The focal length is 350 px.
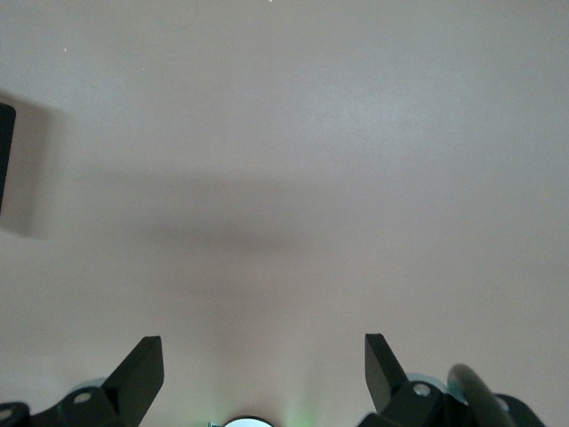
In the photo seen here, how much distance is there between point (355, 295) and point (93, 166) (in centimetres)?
53.5

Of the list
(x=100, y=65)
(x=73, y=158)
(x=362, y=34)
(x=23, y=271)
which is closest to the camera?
(x=362, y=34)

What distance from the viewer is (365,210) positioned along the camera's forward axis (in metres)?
0.606

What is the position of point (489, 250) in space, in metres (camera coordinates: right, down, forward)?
(0.359, 0.063, 0.605)

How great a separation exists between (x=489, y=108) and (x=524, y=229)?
21.9 centimetres

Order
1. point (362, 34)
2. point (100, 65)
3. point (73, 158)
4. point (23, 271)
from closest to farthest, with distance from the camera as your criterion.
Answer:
point (362, 34) < point (100, 65) < point (73, 158) < point (23, 271)

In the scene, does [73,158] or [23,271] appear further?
[23,271]

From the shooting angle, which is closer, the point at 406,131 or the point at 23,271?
the point at 406,131

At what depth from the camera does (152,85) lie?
1.923 ft

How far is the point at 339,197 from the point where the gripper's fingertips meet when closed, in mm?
461

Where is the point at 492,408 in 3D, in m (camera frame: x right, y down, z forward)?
(0.056, 0.053, 0.093)

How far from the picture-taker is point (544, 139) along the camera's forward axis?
0.561 meters

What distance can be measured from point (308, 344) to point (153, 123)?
50.0 centimetres

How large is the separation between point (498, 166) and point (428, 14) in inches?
10.73

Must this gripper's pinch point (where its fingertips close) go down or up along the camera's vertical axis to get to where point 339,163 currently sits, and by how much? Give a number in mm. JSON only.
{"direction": "up", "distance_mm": 149}

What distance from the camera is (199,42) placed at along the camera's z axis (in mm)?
566

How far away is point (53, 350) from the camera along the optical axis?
71.0 centimetres

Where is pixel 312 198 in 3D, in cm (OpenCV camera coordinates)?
(4.5, -2.8, 60.8)

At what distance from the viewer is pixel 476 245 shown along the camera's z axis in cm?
60.5

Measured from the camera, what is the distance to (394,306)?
25.14 inches

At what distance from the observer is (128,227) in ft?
2.108

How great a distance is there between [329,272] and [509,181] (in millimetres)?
346

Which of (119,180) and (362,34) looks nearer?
(362,34)

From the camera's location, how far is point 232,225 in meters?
0.628

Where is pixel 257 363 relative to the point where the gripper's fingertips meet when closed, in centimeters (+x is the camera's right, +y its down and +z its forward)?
(-4.8, 23.6, 51.9)

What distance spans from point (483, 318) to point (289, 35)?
607mm

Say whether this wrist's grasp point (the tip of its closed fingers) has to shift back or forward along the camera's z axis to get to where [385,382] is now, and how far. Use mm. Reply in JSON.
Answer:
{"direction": "back", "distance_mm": 48}
